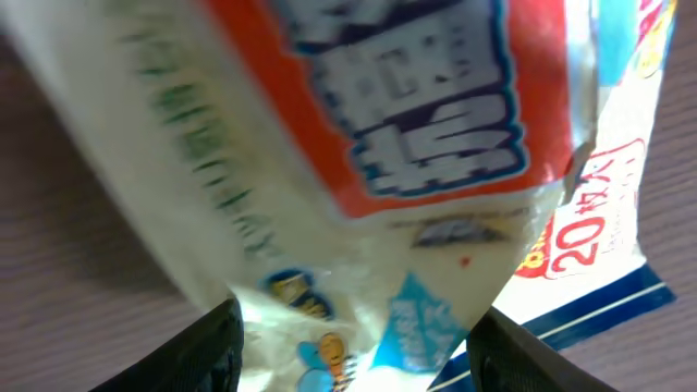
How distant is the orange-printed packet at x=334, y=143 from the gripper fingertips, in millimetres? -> My estimate: 58 mm.
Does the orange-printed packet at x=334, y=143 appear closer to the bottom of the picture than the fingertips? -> No.
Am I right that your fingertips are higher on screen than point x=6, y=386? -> Yes.
